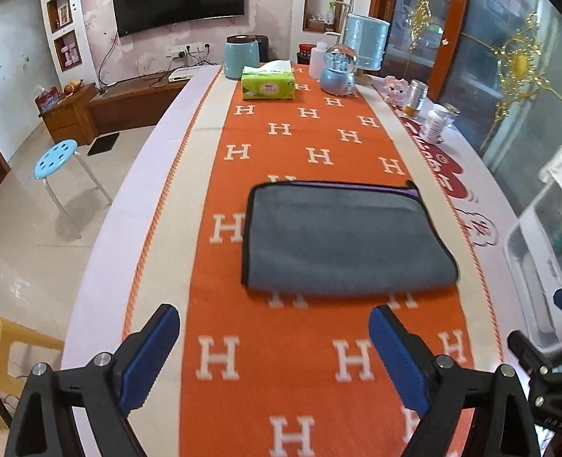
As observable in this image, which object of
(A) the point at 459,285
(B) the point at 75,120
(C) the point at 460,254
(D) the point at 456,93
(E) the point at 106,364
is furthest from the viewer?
(B) the point at 75,120

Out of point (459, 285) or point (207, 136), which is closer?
point (459, 285)

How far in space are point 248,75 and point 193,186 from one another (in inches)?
13.87

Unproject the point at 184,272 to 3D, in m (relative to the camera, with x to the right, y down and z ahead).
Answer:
(-0.122, 0.055, 0.299)

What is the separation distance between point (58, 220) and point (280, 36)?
2.183m

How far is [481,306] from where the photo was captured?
0.941ft

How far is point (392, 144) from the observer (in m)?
0.510

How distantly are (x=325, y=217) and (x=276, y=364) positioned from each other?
0.205m

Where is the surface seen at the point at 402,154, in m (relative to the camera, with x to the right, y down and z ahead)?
(0.264, -0.163, 0.490)

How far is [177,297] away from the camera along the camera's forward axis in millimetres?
277

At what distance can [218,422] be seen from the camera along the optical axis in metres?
0.196

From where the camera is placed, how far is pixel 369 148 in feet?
1.598

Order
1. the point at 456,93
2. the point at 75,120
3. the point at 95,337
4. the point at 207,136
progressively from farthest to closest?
the point at 75,120 → the point at 456,93 → the point at 207,136 → the point at 95,337

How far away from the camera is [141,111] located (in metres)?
1.701

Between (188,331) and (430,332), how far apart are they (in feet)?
0.979

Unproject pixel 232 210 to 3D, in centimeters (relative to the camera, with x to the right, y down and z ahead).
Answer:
(-7.1, -2.6, 36.3)

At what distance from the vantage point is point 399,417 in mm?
202

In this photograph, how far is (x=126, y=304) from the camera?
263 millimetres

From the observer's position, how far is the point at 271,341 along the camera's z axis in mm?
256

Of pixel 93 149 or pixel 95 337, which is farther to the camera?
pixel 93 149

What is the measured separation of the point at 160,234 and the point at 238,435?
27.6 centimetres

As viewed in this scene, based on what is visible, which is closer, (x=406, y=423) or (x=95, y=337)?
(x=406, y=423)

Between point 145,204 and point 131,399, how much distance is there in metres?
0.362
